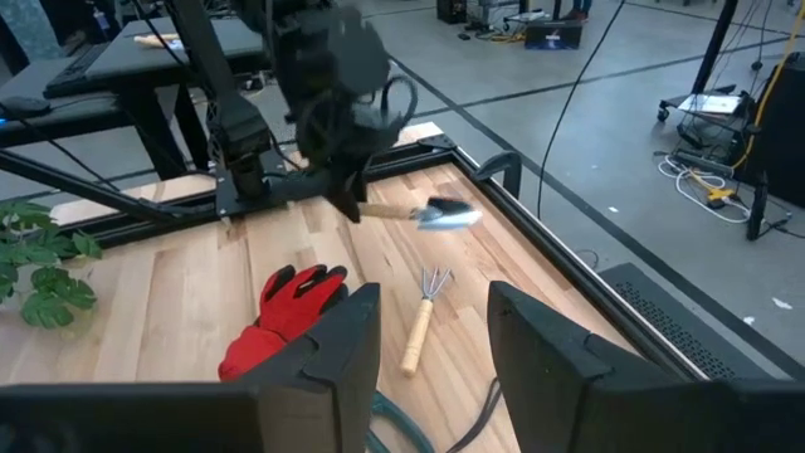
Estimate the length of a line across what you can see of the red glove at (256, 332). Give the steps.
Actual size ≈ 16.0 cm
Edges: (218, 369), (326, 268)
Apparent size = √((326 − 218)² + (369 − 268)²) = 148 px
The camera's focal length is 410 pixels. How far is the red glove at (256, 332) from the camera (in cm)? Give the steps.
Distance from the camera = focal length × actual size / apparent size = 410 × 16.0 / 148 = 44.3 cm
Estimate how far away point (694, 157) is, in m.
2.278
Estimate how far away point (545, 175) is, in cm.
236.4
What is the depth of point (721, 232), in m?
1.861
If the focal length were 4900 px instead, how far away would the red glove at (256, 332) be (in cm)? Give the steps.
Distance from the camera = focal length × actual size / apparent size = 4900 × 16.0 / 148 = 529.7 cm
